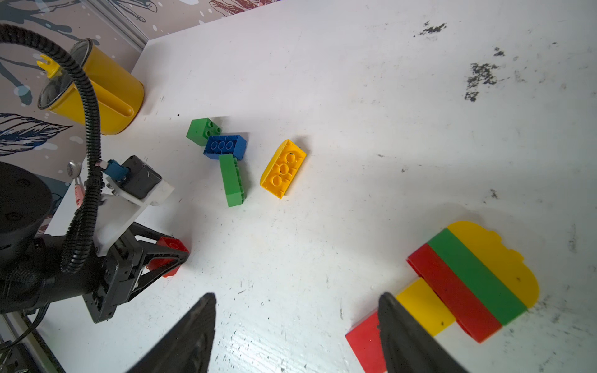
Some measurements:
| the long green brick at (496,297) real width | 19 mm |
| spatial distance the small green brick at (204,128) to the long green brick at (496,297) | 383 mm |
